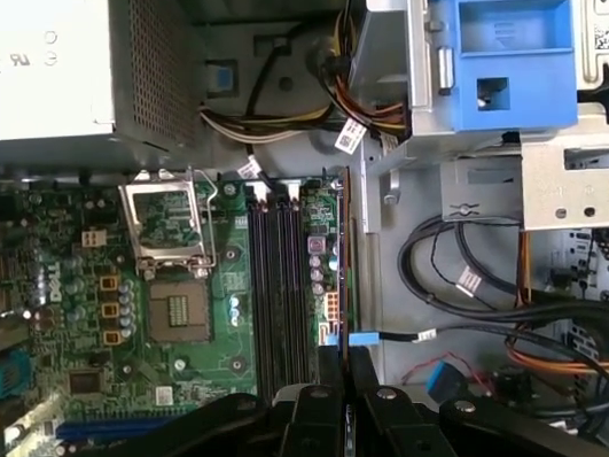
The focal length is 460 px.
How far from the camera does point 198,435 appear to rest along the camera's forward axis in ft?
0.308

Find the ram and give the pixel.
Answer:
[345, 272]

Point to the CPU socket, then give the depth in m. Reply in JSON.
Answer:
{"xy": [179, 311], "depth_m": 0.308}

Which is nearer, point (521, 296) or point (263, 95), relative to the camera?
point (521, 296)

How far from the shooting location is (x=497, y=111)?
0.480 ft

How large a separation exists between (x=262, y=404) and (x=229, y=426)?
11 mm

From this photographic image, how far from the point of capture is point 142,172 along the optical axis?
0.914 feet

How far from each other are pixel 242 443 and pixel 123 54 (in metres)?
0.143

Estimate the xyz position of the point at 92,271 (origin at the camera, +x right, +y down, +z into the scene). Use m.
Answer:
(-0.144, 0.029, 0.309)

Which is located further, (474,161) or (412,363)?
(412,363)

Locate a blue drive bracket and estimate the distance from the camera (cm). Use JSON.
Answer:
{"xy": [506, 36], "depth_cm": 14.9}

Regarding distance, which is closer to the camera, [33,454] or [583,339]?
[583,339]

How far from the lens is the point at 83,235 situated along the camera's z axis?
29.7 cm

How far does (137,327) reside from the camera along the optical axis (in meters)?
0.310

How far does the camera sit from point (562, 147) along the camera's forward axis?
0.509ft

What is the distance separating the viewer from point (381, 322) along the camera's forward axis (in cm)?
32.1

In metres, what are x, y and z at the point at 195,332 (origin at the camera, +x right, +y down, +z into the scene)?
(-0.073, 0.070, 0.307)

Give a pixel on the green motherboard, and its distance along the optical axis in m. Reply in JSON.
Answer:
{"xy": [94, 285], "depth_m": 0.309}

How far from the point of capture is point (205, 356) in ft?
1.016

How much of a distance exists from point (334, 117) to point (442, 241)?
11.4 cm

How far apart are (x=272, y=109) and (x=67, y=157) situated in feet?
0.448
